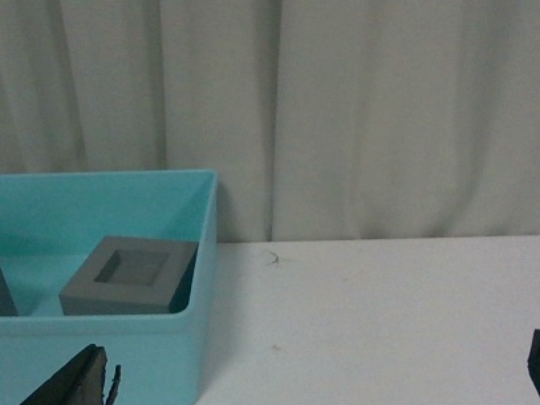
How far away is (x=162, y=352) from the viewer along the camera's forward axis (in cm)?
36.3

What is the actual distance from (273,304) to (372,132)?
8.03 inches

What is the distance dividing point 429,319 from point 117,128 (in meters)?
0.359

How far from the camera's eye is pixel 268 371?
17.34 inches

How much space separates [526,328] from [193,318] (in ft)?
1.048

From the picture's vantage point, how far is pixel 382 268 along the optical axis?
22.41 inches

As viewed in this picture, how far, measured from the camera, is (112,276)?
1.439ft

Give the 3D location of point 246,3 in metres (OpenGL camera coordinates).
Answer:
(-0.022, 0.178, -0.481)

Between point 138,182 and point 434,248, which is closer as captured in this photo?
point 138,182

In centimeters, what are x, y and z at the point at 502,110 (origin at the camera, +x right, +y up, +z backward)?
(23.4, 9.2, -54.2)

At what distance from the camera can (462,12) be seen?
501 mm

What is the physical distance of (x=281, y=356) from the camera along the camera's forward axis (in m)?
0.455

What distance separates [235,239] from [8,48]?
0.993 ft

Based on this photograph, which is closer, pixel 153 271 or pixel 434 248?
pixel 153 271

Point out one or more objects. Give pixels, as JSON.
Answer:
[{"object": "box", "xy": [31, 364]}]

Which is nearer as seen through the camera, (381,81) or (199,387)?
(199,387)

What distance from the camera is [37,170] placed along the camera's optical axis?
55.3 cm

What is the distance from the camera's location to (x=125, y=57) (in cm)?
50.0
